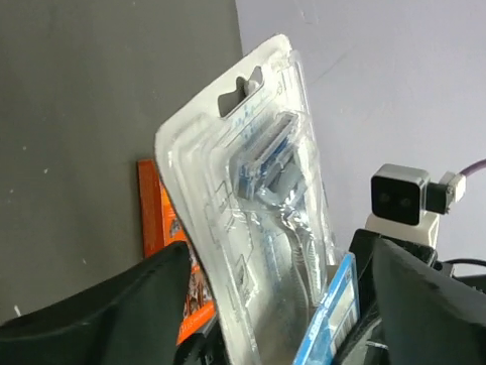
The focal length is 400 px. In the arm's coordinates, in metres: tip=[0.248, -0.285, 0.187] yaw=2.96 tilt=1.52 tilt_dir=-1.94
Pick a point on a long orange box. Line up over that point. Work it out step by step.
Long orange box: pixel (161, 225)
Where the gripper would land: (240, 252)
Error right in the picture: about 0.149 m (as if seen from straight overhead; perspective puts the point's pixel left of the landing spot)
Error up in the picture: about 0.095 m
Picture right, in the arm's axes = (cos(yaw), sin(yaw)) = (cos(2.96), sin(2.96)) = (-0.984, 0.181)
Picture up, in the arm's axes = (-sin(yaw), cos(yaw)) = (-0.181, -0.984)
Move = error right * picture right + error up * picture up = 0.149 * (-0.984, 0.181) + 0.095 * (-0.181, -0.984) = (-0.164, -0.067) m
Target = tip + move = (0.248, -0.285) + (-0.164, -0.067) = (0.084, -0.352) m
Length of the move = sqrt((-0.164)^2 + (-0.067)^2) = 0.177 m
Lined up before moving (within 0.02 m)? 0.177 >= 0.02, so no
